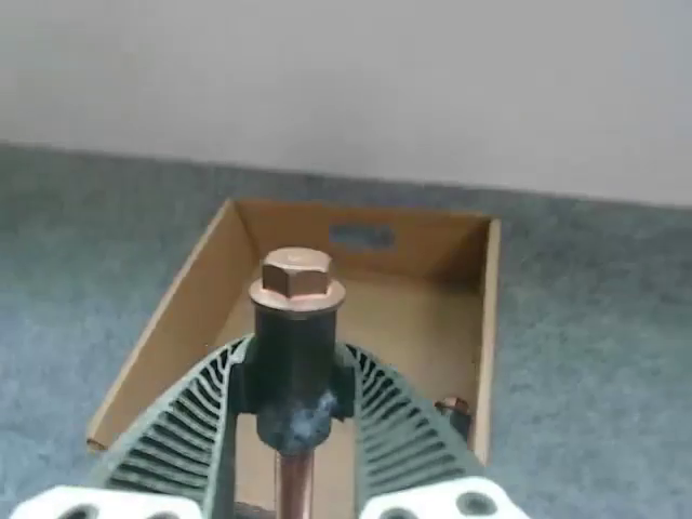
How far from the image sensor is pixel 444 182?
46.3 cm

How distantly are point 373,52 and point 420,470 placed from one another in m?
0.372

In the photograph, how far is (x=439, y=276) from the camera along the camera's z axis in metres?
0.369

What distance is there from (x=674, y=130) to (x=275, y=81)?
32.7 centimetres

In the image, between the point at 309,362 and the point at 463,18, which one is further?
the point at 463,18

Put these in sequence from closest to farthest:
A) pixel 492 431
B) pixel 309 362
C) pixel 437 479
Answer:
pixel 437 479, pixel 309 362, pixel 492 431

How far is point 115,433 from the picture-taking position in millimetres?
270

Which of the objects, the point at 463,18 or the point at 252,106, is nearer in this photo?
the point at 463,18

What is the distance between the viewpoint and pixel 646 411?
277mm

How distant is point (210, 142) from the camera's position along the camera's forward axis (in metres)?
0.533

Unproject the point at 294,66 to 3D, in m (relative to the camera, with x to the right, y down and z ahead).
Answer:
(-0.052, -0.169, 0.430)

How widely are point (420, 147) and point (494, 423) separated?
25.4cm

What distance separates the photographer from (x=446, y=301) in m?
0.356

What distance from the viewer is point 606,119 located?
37.0 centimetres

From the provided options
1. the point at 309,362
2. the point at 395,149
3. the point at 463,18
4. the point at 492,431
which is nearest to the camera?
the point at 309,362

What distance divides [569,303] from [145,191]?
0.433m

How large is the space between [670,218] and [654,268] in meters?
0.062

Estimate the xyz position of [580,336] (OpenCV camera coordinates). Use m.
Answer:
(0.145, 0.050, 0.315)

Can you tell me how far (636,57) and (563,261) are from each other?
0.146m

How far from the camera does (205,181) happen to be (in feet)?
1.729

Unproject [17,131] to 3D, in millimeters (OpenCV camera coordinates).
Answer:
(-441, -168, 640)

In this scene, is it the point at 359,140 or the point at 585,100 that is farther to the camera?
the point at 359,140

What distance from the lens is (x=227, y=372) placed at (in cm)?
10.8
